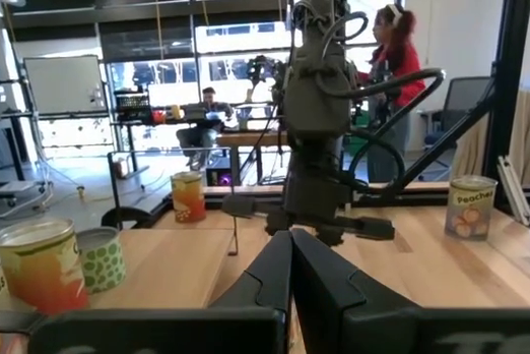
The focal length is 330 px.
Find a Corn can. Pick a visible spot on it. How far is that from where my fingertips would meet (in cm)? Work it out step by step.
Where the fingertips would meet: pixel (288, 243), depth ≈ 11.0 cm
Corn can: pixel (188, 196), depth ≈ 67.8 cm
Ahead = object depth - fingertip depth = 67.8 - 11.0 = 56.8 cm
Right of the fingertips ≈ -15.4 cm
Down from the fingertips ≈ 0.3 cm
Straight-line distance = sqrt(ahead^2 + right^2 + down^2) = sqrt(56.8^2 + (-15.4)^2 + 0.3^2) = 58.9 cm
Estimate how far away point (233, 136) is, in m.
2.098
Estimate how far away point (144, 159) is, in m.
3.843
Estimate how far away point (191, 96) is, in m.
4.245
